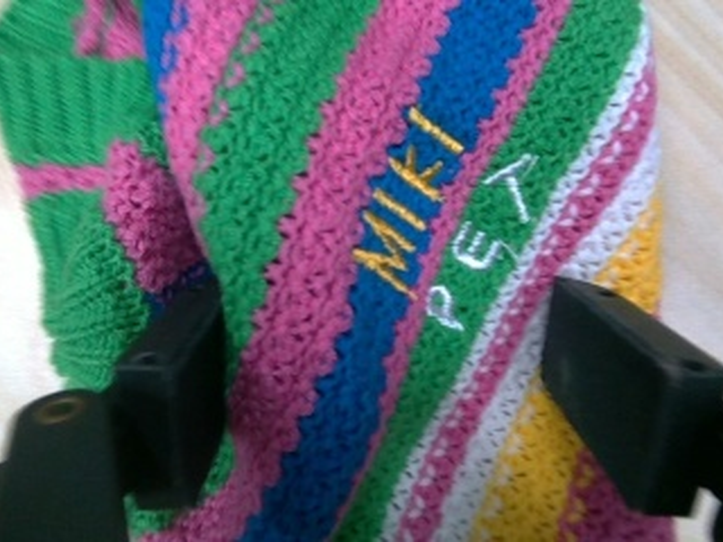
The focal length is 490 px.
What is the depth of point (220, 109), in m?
0.082
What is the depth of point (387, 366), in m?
0.083
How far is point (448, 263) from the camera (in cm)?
8.6
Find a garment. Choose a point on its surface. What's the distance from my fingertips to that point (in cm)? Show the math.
Where the fingertips would meet: pixel (383, 299), depth ≈ 11.2 cm
Garment: pixel (376, 156), depth ≈ 8.3 cm
Ahead = object depth − fingertip depth = 8.3 − 11.2 = -2.9 cm
Right of the fingertips ≈ -0.4 cm
Down from the fingertips ≈ -2.6 cm
Distance = √(ahead² + right² + down²) = √((-2.9)² + (-0.4)² + (-2.6)²) = 3.9 cm
